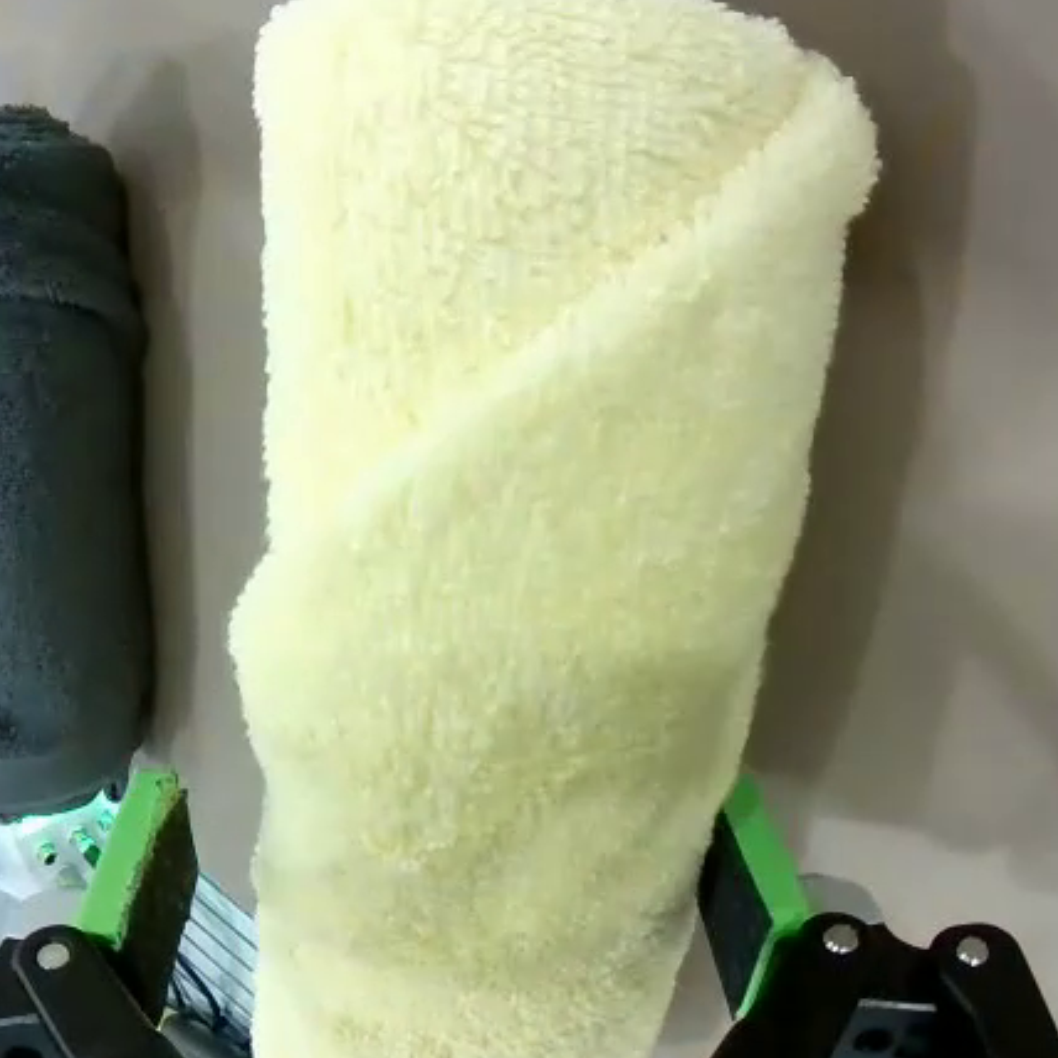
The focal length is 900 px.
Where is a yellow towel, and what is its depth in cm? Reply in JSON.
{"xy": [564, 196], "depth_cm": 8.5}
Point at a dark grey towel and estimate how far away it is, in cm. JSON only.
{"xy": [3, 327], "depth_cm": 19.3}
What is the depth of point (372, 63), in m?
0.084
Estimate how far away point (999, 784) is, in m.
0.125
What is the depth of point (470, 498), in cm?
9.1
